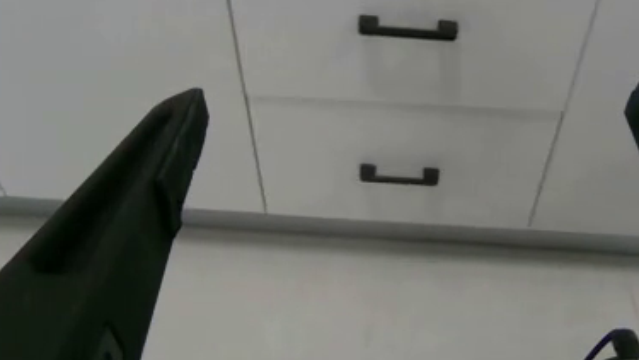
### How much distance separates the camera from point (537, 313)?
0.783 m

### How much distance separates the camera from point (414, 243)?
0.868 m

### How much distance separates the camera from point (17, 116)?
0.755 m

